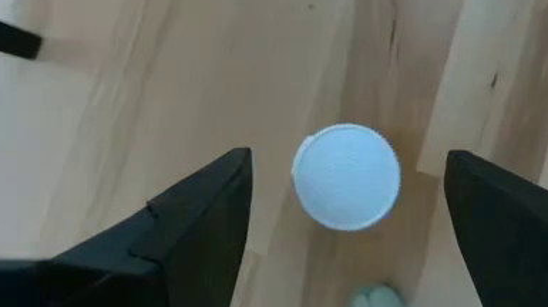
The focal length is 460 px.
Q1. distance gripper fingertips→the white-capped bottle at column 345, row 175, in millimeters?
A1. 5 millimeters.

